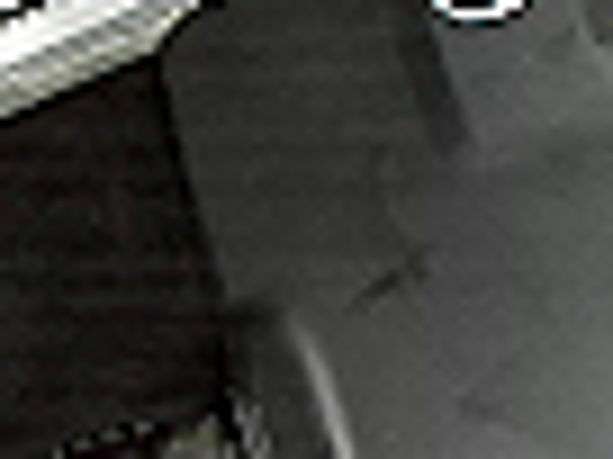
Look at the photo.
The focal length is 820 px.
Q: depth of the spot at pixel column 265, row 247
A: 446mm
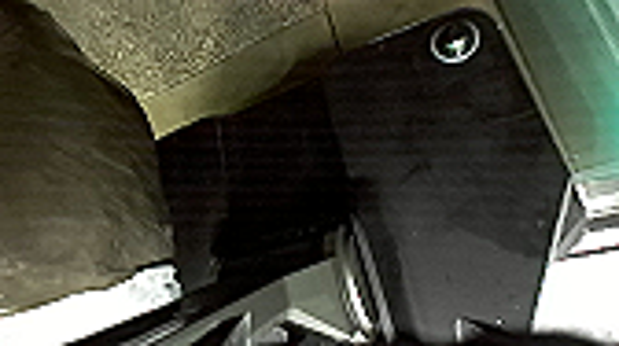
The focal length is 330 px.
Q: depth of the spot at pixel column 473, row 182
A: 383mm
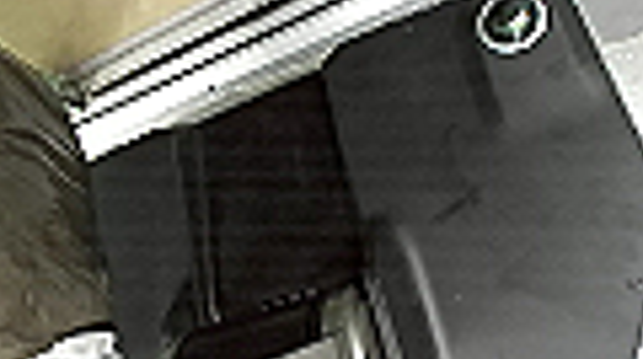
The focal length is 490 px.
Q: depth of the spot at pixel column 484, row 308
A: 384mm
